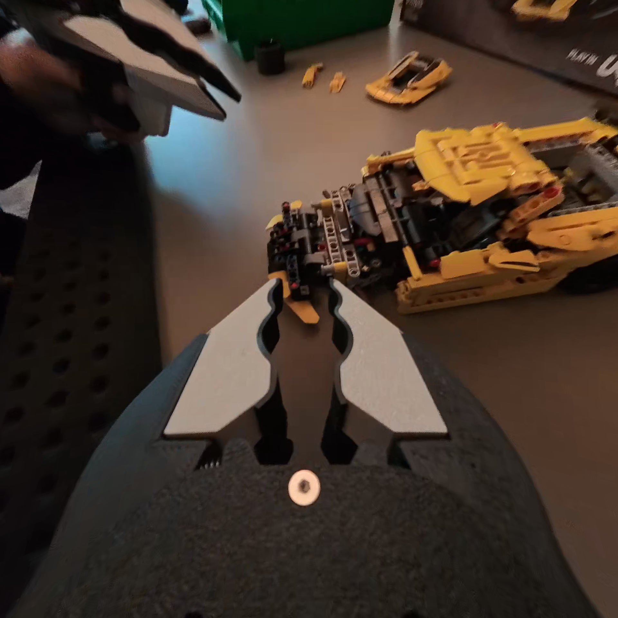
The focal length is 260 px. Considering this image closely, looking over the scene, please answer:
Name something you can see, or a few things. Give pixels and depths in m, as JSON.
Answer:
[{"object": "green bin", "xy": [301, 20], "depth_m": 0.398}, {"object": "loose-looking yellow fin", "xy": [302, 309], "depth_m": 0.179}]

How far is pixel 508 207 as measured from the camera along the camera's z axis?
0.503ft

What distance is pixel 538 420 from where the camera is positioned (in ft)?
0.472

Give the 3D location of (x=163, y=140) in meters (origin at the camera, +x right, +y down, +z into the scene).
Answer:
(-0.178, -0.206, 0.317)

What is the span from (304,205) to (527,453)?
0.235 meters

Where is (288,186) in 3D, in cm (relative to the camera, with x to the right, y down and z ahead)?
(-2.0, -12.2, 25.8)

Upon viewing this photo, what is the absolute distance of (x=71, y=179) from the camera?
25.4cm

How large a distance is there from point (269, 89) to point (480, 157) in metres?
0.344

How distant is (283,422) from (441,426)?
0.353 feet

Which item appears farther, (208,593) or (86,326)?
(86,326)

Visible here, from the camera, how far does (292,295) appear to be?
178mm

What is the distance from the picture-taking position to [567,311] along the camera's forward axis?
17.3 centimetres

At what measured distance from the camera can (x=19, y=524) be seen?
0.397ft

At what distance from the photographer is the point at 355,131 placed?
298mm

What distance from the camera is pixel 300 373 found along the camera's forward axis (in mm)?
167

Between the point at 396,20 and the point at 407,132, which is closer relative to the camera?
the point at 407,132

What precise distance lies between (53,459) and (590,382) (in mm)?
298

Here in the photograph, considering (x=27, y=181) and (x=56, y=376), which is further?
(x=27, y=181)
